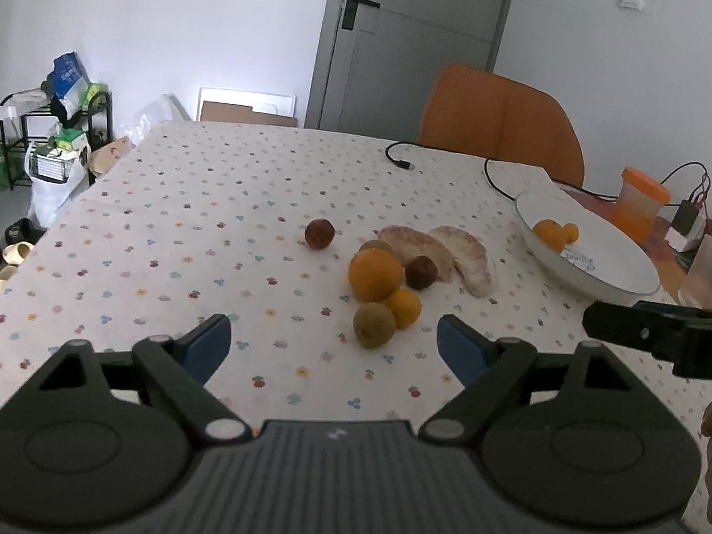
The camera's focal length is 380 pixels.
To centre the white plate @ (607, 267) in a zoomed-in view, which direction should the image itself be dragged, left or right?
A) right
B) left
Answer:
B)
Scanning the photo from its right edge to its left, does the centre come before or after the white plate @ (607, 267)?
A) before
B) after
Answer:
B)
